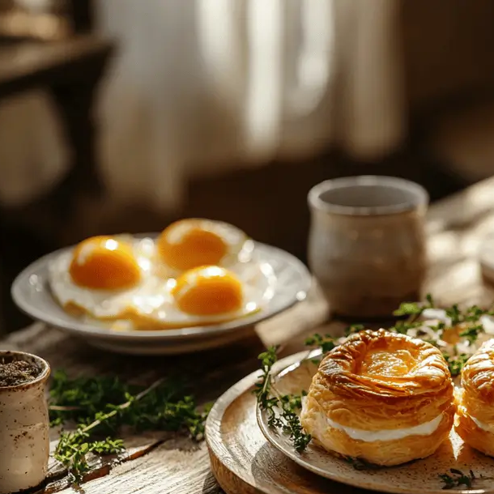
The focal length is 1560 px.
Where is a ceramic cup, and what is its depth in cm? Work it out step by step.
Pixel: (368, 243)
Endpoints: (367, 176), (368, 317)
Size in the image = √((368 - 367)² + (317 - 176)²) = 141 px
Actual size ≈ 10.2 cm
Depth = focal length · actual size / size in the image = 1560 · 10.2 / 141 = 112.9 cm
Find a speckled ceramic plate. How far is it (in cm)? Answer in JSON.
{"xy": [457, 451], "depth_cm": 90.6}
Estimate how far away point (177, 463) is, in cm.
94.6
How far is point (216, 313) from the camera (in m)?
1.05
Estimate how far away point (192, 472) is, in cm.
93.7
